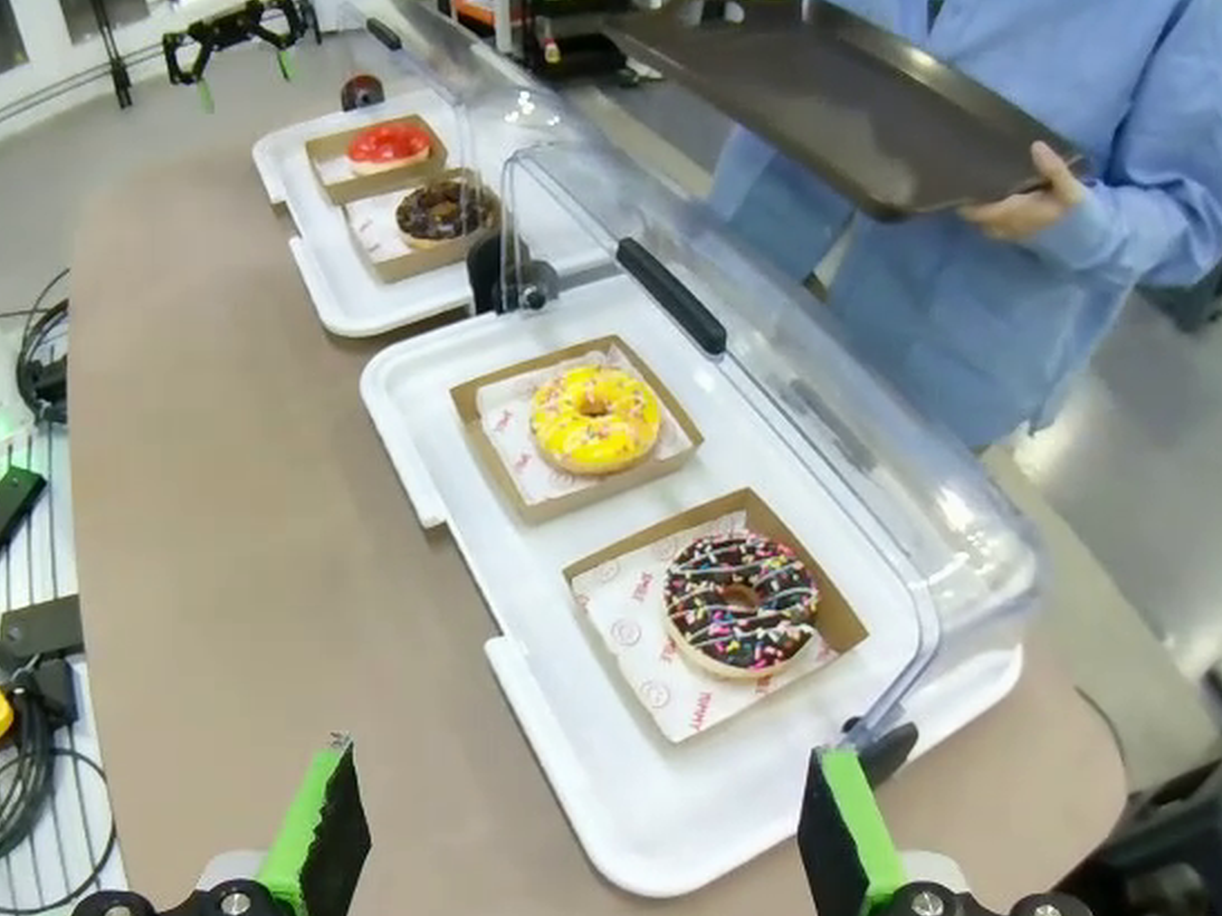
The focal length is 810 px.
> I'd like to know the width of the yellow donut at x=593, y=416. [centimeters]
approximately 8.8 centimeters
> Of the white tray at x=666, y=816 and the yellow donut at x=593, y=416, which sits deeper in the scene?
the yellow donut
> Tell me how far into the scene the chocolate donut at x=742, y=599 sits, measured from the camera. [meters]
approximately 0.459 meters
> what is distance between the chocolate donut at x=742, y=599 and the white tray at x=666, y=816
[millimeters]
approximately 132 millimeters
